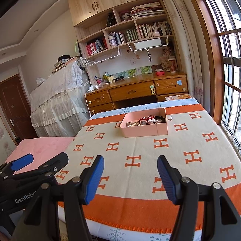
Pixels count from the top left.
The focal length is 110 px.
* **farther target (the spot at pixel (53, 191), the pink tray at pixel (145, 131)):** the pink tray at pixel (145, 131)
* **farther target (the spot at pixel (217, 91), the spot at pixel (199, 212)):** the spot at pixel (217, 91)
* **farther target (the spot at pixel (163, 177), the spot at pixel (175, 127)):** the spot at pixel (175, 127)
* **farther target (the spot at pixel (201, 78), the spot at pixel (209, 188)):** the spot at pixel (201, 78)
* **line length the pink tray at pixel (145, 131) to the spot at pixel (209, 188):** 341 millimetres
